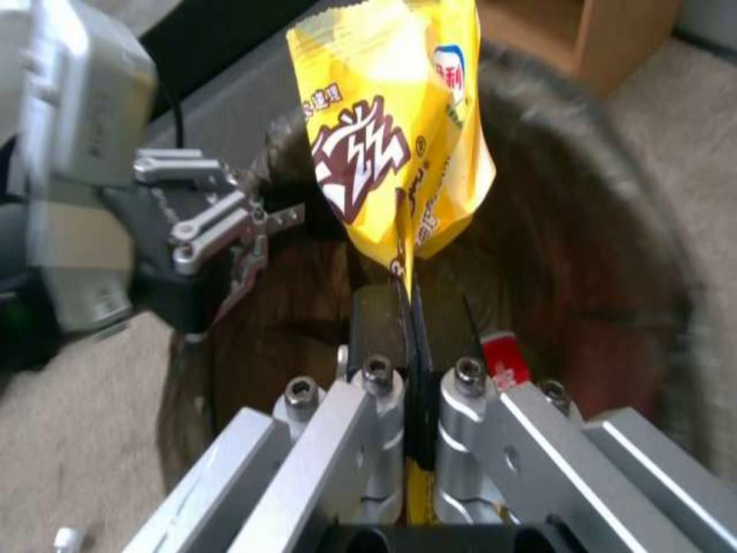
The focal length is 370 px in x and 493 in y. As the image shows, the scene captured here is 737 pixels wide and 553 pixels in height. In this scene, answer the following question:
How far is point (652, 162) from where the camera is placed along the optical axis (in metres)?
0.67

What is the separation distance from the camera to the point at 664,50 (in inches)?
31.14

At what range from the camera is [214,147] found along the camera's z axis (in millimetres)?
638

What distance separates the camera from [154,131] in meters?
0.58

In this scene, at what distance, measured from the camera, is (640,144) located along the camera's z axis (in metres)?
0.69

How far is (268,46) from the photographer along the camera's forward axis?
2.125 feet

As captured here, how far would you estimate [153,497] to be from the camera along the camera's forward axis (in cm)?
51.0

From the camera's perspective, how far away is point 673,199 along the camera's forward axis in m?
0.62
